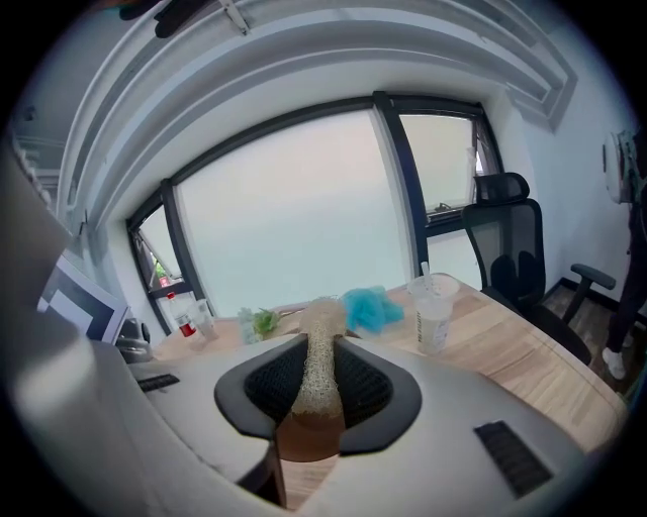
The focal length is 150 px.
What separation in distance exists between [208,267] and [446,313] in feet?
4.37

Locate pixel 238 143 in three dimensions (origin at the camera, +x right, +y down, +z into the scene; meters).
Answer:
(-0.549, -0.724, 0.765)

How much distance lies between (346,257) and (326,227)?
0.22m

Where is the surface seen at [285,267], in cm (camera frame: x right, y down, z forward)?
(-24.4, 6.7, 95.2)

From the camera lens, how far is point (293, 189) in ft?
2.78

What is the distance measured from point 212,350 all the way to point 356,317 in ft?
1.65

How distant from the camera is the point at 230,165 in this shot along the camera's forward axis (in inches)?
32.56

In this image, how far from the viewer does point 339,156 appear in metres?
0.79

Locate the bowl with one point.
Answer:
(304,439)

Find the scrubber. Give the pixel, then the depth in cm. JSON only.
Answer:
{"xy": [315, 365], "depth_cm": 9.0}

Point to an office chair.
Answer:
[511,257]

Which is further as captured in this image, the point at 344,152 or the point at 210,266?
the point at 210,266

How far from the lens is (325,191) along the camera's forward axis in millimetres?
842

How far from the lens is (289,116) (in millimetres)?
700

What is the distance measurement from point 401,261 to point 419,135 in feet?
2.88

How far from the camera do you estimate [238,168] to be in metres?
0.83

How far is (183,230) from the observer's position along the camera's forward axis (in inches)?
36.93

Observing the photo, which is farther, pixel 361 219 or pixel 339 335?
pixel 361 219

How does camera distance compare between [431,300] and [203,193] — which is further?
[203,193]

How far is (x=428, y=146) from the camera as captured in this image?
79.8 centimetres
